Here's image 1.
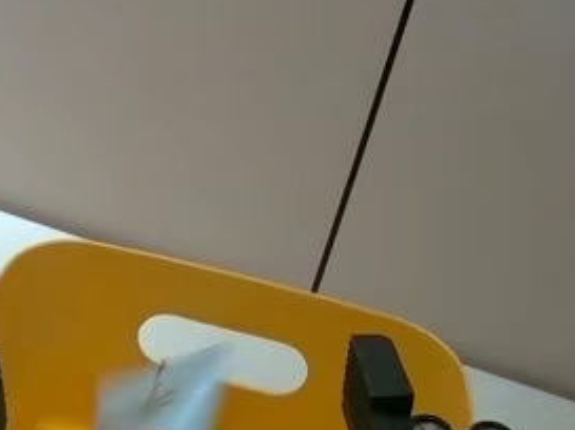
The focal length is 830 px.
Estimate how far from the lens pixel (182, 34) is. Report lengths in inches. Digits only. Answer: 19.6
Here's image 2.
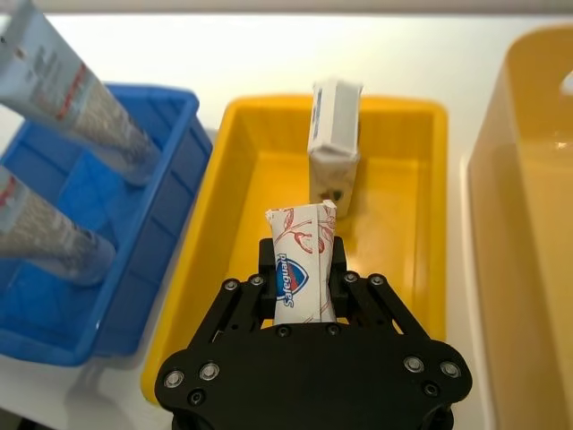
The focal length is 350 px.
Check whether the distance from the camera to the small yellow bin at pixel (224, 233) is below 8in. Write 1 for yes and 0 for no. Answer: 0
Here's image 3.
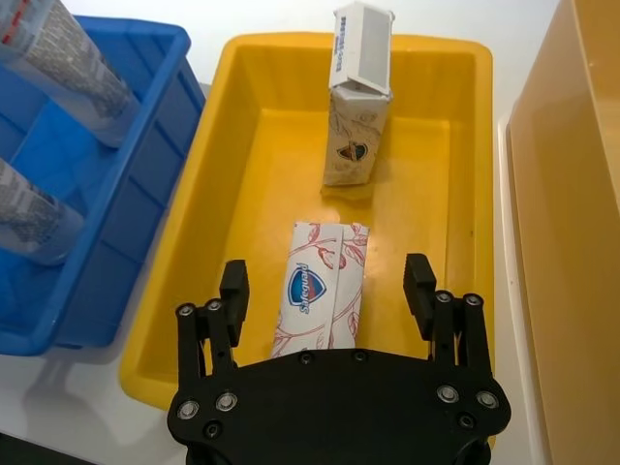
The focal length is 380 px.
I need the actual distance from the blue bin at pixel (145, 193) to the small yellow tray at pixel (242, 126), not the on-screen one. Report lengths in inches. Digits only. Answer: 3.5
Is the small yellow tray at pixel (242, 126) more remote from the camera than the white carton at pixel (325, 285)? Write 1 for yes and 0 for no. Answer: 1
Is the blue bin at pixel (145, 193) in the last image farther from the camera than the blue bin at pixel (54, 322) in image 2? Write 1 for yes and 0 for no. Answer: 0
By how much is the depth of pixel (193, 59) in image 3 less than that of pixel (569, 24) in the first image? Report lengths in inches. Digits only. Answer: 3.6
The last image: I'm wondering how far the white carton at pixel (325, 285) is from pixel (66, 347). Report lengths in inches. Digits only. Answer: 8.0
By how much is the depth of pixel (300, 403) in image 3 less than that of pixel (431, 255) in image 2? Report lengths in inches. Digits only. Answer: 4.7
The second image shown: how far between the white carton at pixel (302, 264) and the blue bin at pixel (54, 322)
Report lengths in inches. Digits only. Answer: 11.4
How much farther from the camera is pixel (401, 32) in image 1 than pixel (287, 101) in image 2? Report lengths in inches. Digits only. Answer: 7.2
